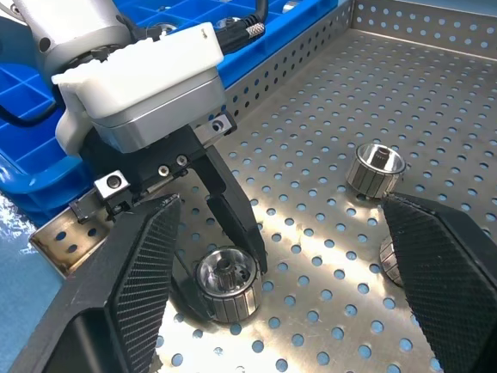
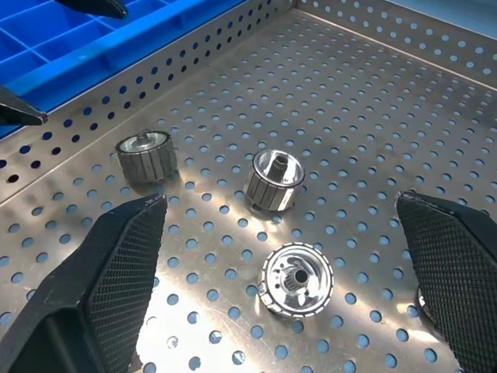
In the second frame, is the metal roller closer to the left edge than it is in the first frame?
yes
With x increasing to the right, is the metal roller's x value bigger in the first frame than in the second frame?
yes
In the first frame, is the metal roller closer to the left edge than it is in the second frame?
no
